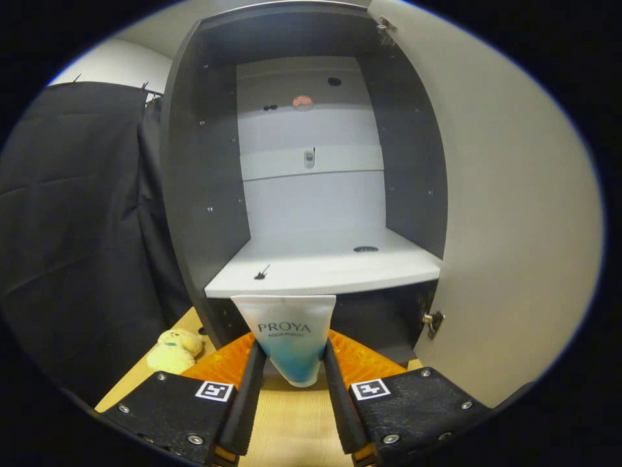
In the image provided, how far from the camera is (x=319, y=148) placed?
0.477 meters

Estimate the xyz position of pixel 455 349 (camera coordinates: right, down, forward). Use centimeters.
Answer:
(19.5, 16.9, 18.8)

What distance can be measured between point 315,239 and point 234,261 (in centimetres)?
17.4

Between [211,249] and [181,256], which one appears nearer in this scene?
[181,256]

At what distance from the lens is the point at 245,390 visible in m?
0.064

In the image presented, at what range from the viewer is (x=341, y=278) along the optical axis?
267 millimetres

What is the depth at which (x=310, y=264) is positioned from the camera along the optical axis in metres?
0.321

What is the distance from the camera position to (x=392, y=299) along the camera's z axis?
0.467 metres

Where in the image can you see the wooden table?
(291, 421)

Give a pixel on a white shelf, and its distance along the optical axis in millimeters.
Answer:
(323, 266), 309 millimeters

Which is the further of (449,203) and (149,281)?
(149,281)

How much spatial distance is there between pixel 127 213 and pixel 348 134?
3.095ft

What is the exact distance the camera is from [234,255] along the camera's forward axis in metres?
0.389

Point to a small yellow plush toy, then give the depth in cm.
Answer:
[174,350], 28.7 cm

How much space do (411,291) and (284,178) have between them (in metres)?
0.397

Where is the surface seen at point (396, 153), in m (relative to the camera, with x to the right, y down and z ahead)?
(0.182, -0.195, 0.397)

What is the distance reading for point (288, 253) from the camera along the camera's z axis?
0.377 metres

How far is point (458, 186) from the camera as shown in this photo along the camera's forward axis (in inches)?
8.08

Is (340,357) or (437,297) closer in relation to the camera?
(340,357)

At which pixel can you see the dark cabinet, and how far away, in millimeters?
(201, 168), 282 millimeters

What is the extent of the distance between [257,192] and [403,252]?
14.26 inches
